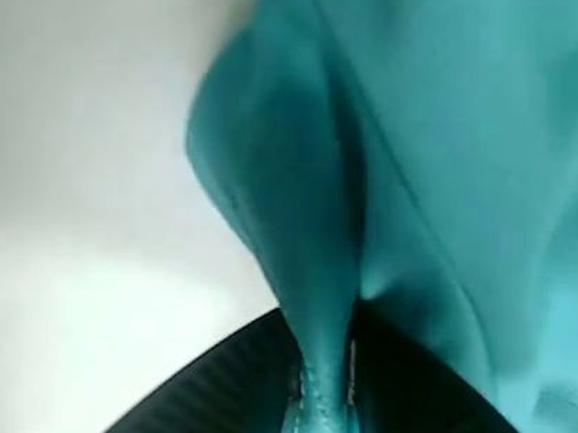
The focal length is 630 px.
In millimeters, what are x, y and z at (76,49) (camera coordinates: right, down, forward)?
(-34, -27, 108)

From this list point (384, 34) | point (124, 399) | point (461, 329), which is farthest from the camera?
point (124, 399)

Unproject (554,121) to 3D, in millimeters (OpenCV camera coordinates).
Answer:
(42, -15, 97)

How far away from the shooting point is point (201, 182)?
0.371ft

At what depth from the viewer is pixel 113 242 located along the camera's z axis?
125 mm

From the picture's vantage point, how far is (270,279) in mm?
117

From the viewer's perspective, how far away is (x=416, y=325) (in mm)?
118

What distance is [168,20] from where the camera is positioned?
0.102 metres

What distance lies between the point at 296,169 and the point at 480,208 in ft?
0.105

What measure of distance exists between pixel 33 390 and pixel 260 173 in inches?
3.23

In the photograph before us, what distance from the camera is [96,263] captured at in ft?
0.422

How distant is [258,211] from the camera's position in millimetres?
111

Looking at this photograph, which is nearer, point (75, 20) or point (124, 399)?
point (75, 20)

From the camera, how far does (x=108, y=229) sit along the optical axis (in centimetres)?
12.4

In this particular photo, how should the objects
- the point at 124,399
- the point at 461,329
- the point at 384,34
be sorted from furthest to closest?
the point at 124,399
the point at 461,329
the point at 384,34

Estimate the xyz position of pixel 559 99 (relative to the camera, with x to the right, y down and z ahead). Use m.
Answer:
(0.042, -0.018, 0.095)

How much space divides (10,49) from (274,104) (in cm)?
4.5

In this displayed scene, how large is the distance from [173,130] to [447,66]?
4.7 cm

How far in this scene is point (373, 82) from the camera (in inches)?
3.87

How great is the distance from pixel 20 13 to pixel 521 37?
0.078 metres

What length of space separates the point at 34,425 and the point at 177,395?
0.071m

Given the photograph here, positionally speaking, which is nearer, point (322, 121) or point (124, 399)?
point (322, 121)
